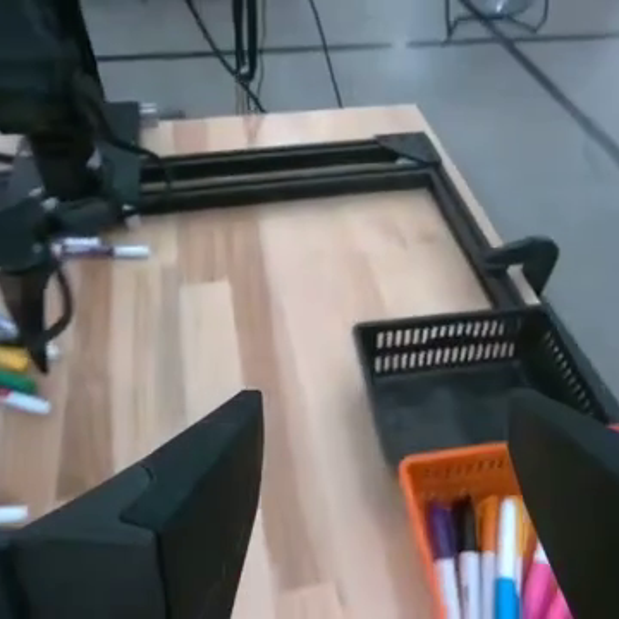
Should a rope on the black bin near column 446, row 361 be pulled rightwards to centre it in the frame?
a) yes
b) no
b) no
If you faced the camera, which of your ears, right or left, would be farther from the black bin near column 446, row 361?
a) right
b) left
a) right
